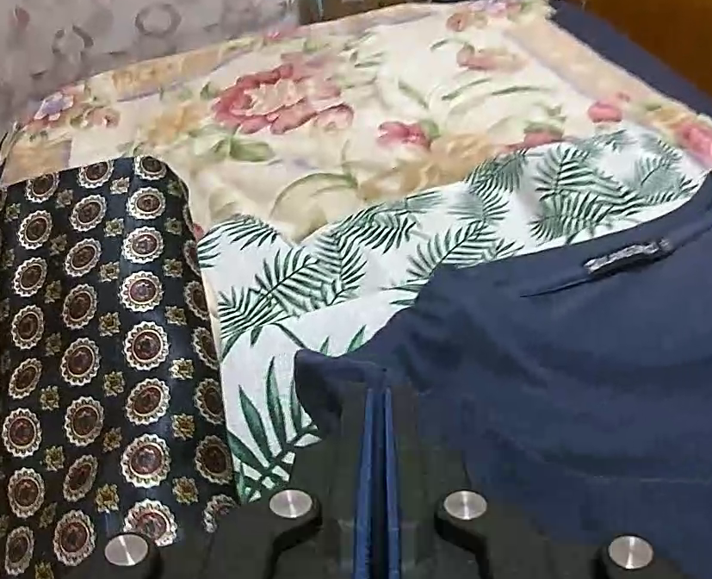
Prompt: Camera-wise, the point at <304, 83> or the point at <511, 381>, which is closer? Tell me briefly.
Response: The nearer one is the point at <511, 381>.

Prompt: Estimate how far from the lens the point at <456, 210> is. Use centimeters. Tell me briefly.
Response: Depth: 58 centimetres.

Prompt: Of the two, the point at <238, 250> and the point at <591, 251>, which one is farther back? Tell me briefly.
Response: It would be the point at <238, 250>.

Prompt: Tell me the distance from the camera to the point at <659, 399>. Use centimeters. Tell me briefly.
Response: Maybe 19 centimetres.

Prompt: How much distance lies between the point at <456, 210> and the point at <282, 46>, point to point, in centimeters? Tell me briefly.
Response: About 69 centimetres apart.

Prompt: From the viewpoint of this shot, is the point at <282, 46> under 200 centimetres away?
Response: Yep.

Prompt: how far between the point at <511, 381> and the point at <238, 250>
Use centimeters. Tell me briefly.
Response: Approximately 40 centimetres.

